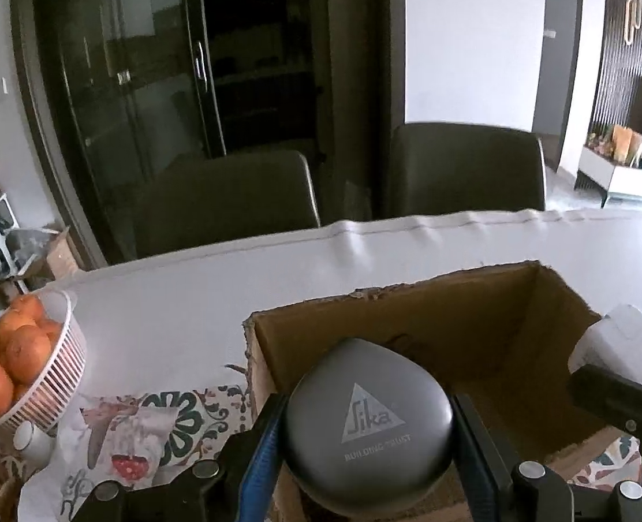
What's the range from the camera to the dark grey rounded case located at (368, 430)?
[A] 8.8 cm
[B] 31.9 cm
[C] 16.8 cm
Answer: A
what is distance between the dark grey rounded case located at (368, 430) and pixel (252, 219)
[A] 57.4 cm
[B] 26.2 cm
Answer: A
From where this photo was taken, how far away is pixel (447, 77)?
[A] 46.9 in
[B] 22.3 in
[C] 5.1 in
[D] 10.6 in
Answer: A
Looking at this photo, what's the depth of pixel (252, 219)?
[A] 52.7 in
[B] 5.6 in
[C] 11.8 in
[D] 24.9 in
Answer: D
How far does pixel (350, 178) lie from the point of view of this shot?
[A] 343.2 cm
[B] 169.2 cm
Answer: B
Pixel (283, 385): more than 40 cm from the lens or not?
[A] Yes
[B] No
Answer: B
